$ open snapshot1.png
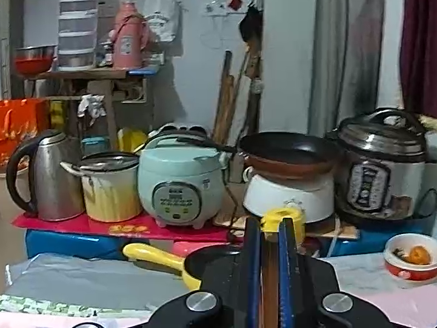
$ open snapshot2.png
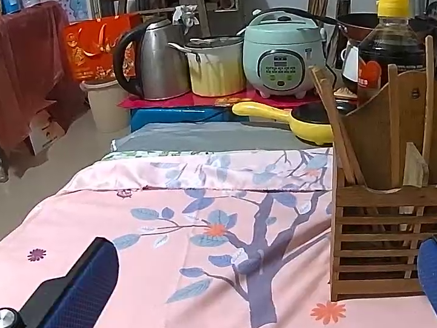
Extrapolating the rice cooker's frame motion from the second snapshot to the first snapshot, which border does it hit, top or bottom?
bottom
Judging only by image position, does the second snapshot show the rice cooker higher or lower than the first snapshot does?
higher
